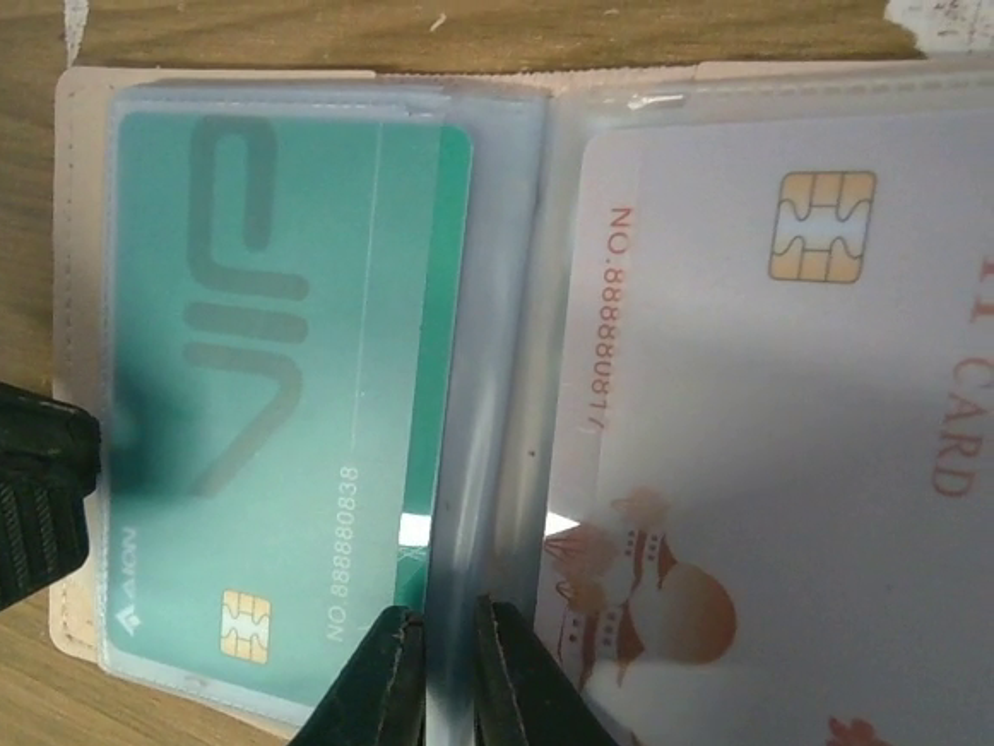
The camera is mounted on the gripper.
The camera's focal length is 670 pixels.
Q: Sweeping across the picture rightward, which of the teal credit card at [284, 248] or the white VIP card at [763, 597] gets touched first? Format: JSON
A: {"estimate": "the teal credit card"}
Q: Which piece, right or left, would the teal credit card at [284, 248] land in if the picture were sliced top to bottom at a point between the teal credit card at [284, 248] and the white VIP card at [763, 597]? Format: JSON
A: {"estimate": "left"}
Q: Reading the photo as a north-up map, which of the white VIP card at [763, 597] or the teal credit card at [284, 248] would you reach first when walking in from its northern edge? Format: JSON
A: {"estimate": "the teal credit card"}
